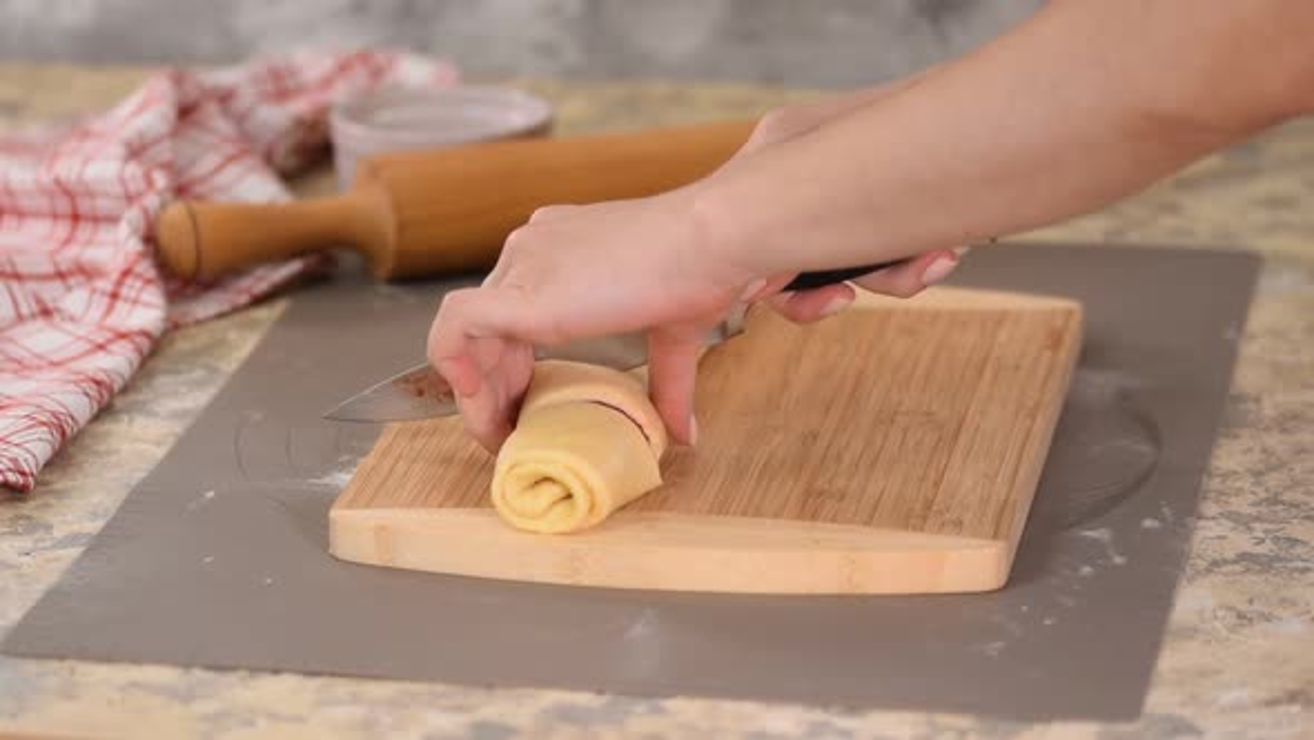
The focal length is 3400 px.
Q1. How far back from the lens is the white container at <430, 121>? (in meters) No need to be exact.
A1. approx. 1.79 m

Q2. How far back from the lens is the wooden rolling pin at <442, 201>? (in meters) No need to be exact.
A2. approx. 1.65 m

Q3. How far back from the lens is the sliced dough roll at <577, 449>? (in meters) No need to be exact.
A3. approx. 1.34 m

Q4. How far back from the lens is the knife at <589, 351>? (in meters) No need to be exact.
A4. approx. 1.45 m

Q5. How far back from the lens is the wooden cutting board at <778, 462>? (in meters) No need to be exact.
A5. approx. 1.41 m

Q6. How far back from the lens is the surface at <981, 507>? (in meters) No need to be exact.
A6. approx. 1.36 m

